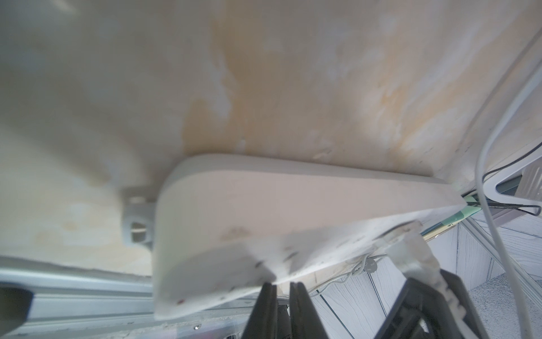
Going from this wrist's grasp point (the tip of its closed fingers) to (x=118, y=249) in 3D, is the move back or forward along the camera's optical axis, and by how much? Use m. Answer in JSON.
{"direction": "back", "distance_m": 0.020}

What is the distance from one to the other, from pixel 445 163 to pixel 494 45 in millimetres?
110

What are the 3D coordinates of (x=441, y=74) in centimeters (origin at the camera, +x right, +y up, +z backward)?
(6.0, 3.3, -6.7)

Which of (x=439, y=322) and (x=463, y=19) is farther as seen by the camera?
(x=439, y=322)

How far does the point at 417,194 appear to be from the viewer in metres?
0.12

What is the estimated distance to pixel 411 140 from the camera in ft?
0.32

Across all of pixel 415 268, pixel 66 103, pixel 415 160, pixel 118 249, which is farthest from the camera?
pixel 415 160

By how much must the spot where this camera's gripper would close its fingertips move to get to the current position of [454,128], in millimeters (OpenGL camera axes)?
(102, 74, -11)

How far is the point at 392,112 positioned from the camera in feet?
0.24

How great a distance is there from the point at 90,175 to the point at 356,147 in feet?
0.30

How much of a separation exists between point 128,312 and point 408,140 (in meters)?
0.20

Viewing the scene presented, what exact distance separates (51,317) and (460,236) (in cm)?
100.3

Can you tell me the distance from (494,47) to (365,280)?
2.401 ft

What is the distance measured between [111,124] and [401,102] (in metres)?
0.09

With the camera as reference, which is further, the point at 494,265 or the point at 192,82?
the point at 494,265

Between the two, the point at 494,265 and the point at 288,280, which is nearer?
the point at 288,280

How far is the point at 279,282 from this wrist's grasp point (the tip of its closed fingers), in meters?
0.009

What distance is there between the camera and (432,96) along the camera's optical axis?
0.07 meters

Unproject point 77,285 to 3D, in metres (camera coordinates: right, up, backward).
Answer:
(-0.083, -0.044, -0.080)

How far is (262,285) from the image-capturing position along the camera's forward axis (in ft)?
0.30

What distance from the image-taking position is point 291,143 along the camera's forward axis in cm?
6.5

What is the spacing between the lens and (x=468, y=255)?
0.68 meters

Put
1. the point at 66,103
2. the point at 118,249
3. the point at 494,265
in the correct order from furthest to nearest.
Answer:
the point at 494,265
the point at 118,249
the point at 66,103

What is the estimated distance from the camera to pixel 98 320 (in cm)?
11.8

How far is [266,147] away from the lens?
0.206 ft

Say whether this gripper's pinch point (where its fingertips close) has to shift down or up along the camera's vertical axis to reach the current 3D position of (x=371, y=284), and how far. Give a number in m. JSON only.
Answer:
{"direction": "down", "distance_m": 0.300}

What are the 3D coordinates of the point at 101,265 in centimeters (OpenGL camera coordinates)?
(-7.2, -3.6, -7.9)
